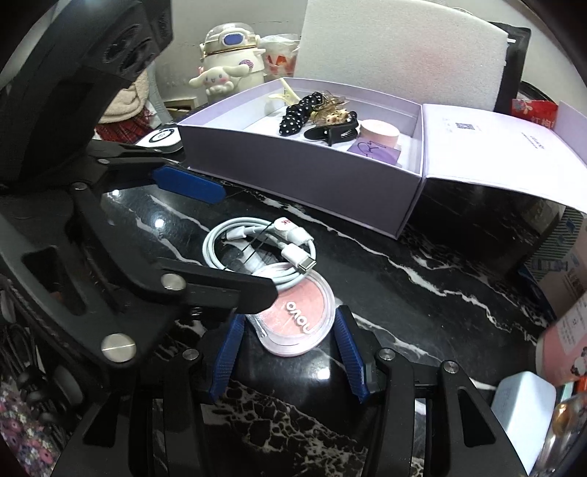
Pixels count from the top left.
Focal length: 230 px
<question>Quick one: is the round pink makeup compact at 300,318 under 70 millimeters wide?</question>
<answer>yes</answer>
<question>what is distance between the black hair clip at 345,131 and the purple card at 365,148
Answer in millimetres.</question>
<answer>46 millimeters</answer>
